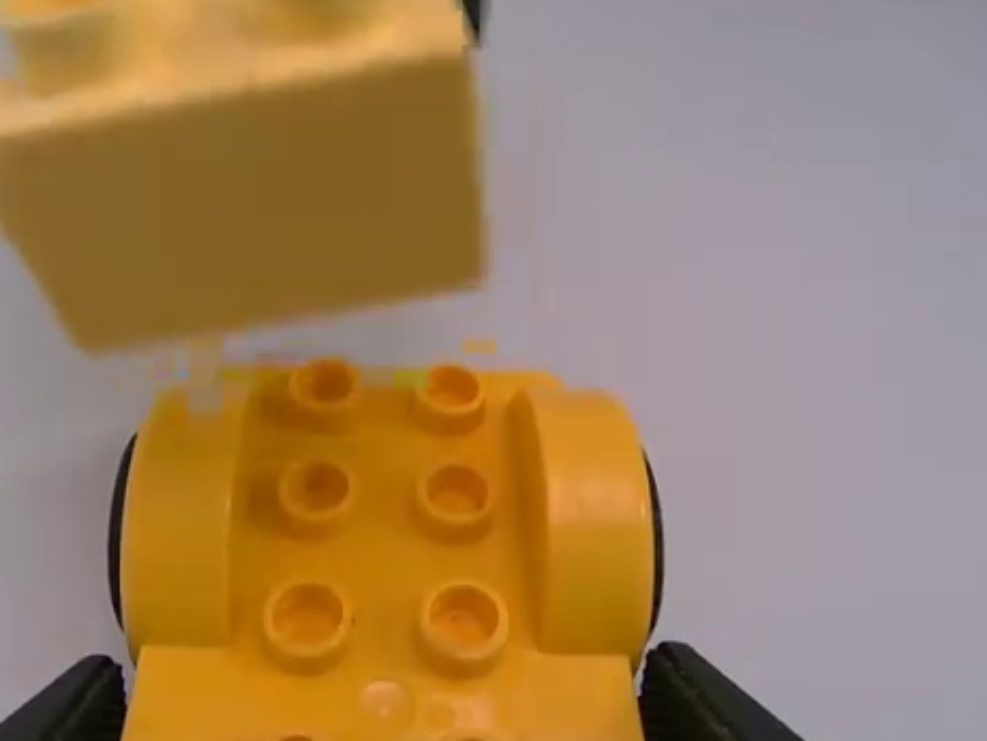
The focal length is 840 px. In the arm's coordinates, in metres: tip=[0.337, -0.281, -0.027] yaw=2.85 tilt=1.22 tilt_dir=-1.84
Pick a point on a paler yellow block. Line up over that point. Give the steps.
Paler yellow block: at (223, 140)
Spot straight below the gripper: (382, 699)
Gap right in the image ≈ -0.006 m
Gap up in the image ≈ 0.007 m
Image right, in the arm's axes = (cos(yaw), sin(yaw)) = (cos(2.85), sin(2.85)) = (-0.958, 0.287)
Image up, in the arm's axes = (-sin(yaw), cos(yaw)) = (-0.287, -0.958)
Move = gap right × image right + gap up × image up = -0.006 × (-0.958, 0.287) + 0.007 × (-0.287, -0.958) = (0.004, -0.008) m
Goal = tip + move = (0.337, -0.281) + (0.004, -0.008) = (0.341, -0.289) m
Distance to move = √(0.004² + (-0.008)²) = 0.009 m
Lined up before moving (within 0.02 m)? 0.009 < 0.02, so yes
